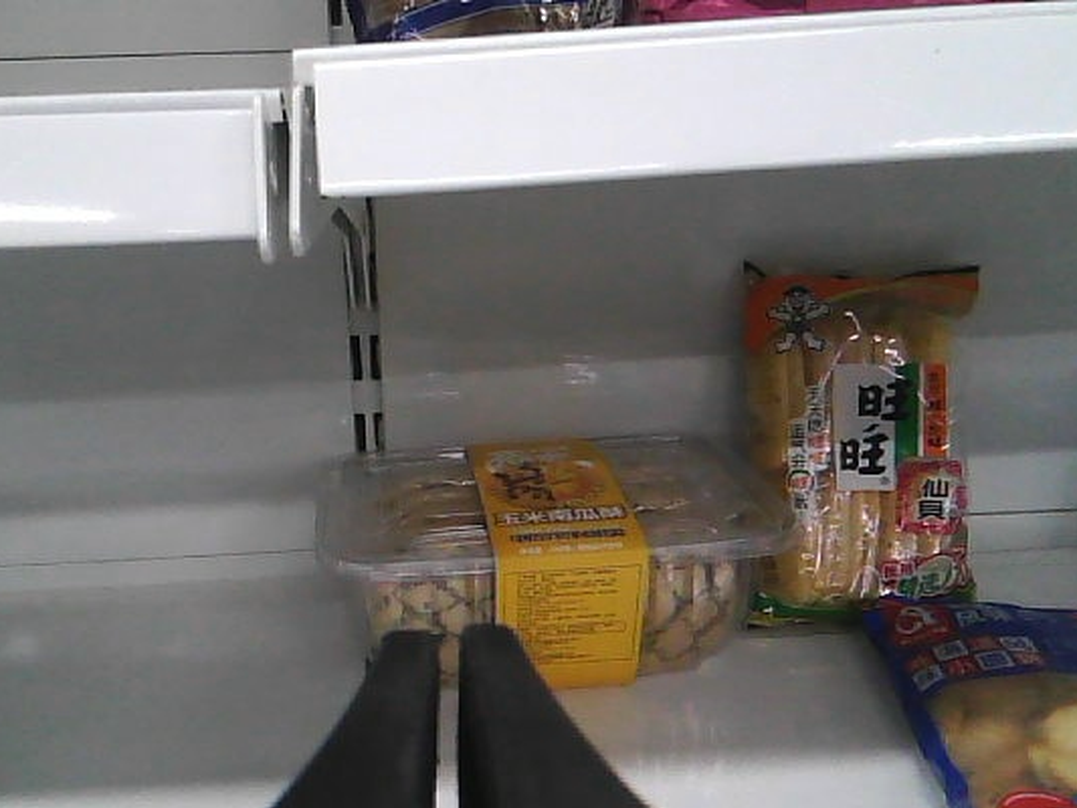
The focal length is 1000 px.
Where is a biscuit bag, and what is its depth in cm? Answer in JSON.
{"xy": [849, 354], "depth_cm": 55.1}
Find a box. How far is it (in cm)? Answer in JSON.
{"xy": [399, 516], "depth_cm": 51.8}
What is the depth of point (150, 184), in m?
0.219
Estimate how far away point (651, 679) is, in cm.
51.8
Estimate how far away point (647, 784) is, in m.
0.445
